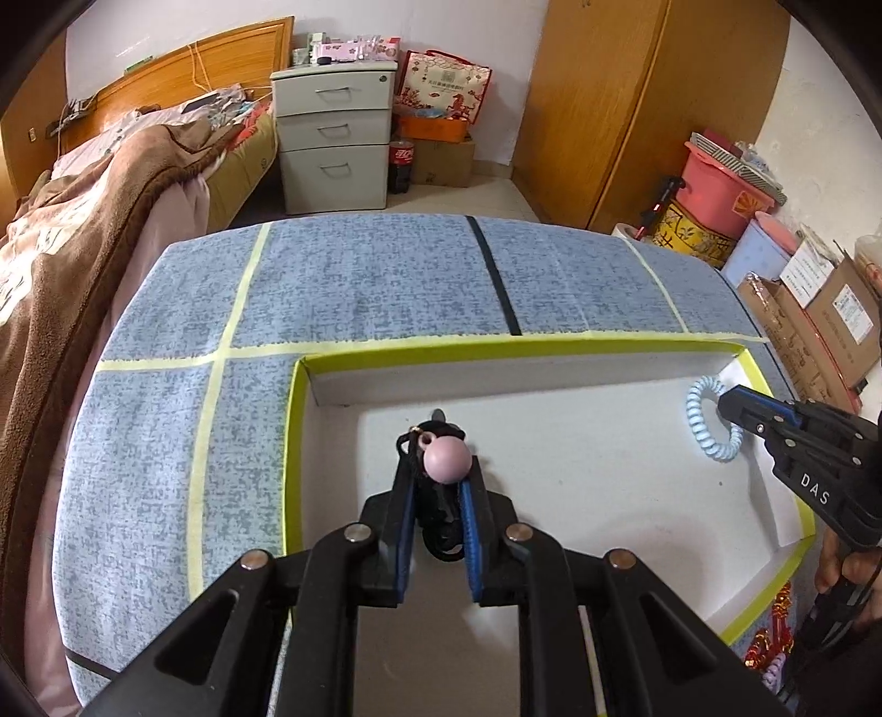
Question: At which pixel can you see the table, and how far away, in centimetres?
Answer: (386, 287), 19 cm

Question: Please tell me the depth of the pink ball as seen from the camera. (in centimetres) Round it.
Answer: around 10 cm

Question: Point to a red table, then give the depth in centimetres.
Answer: No red table in view, so I can't say.

